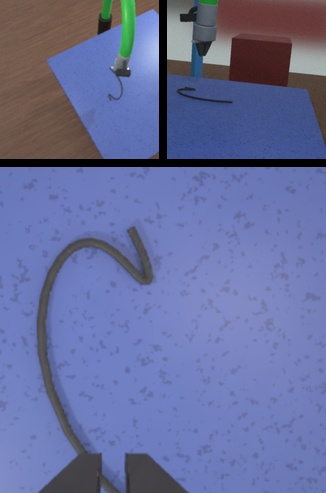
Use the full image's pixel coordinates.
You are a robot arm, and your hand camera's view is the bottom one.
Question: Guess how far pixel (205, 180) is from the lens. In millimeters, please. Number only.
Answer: 224

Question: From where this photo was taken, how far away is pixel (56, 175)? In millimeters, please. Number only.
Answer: 201

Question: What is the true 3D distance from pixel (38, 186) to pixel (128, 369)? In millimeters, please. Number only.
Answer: 137

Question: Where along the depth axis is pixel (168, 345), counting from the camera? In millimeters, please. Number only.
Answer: 230

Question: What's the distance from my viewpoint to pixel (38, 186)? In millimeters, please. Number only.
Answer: 199

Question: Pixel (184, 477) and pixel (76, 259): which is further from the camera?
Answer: pixel (184, 477)

